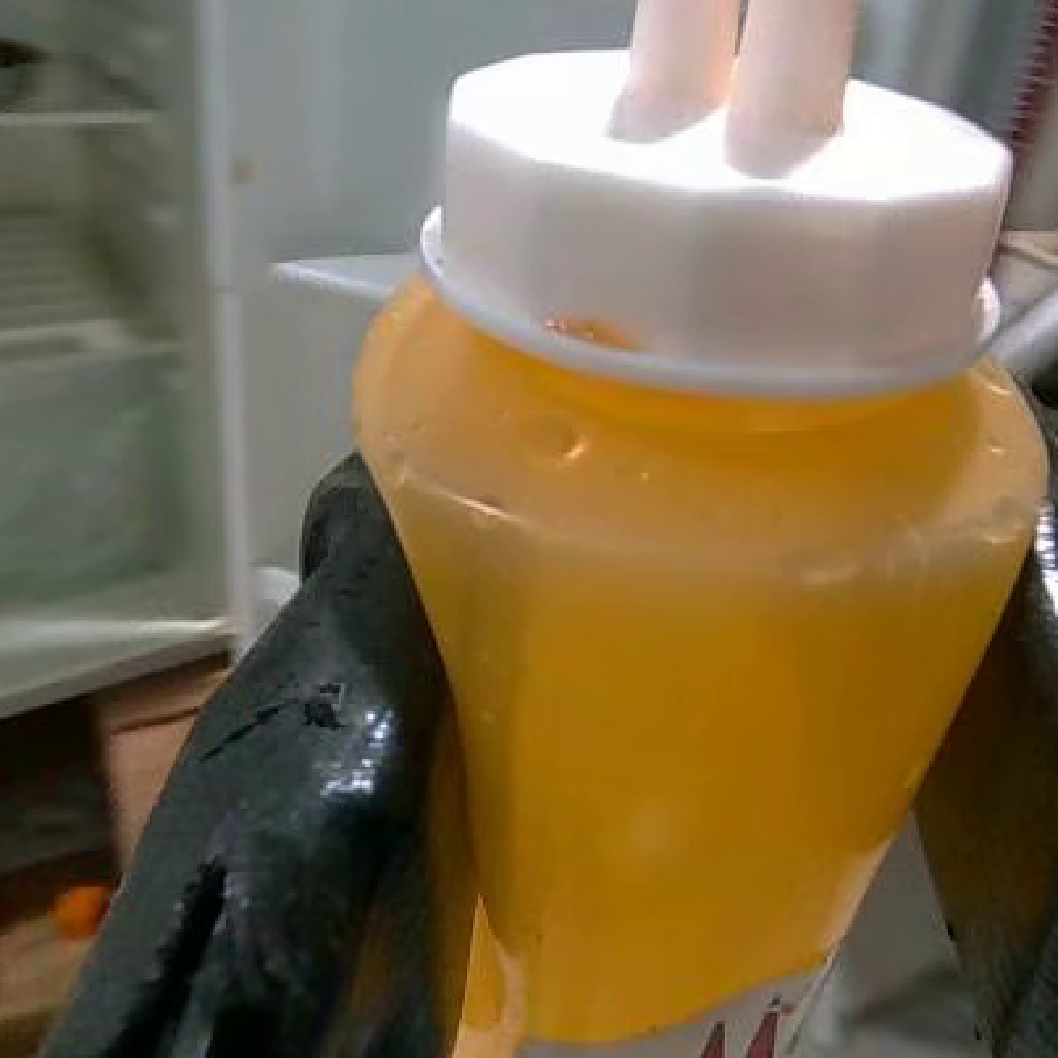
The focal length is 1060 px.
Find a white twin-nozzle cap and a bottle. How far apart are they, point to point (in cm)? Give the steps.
White twin-nozzle cap: pixel (694, 213), depth ≈ 5.7 cm
Bottle: pixel (710, 476), depth ≈ 5.9 cm
Gap across the image ≈ 1.4 cm
Depth gap = 5.9 - 5.7 = 0.2 cm
Distance = √(gap across the image² + depth gap²) = √(1.4² + 0.2²) = 1.4 cm
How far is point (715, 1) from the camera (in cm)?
6.1
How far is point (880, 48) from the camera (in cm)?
45.9
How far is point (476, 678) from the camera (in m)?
0.063
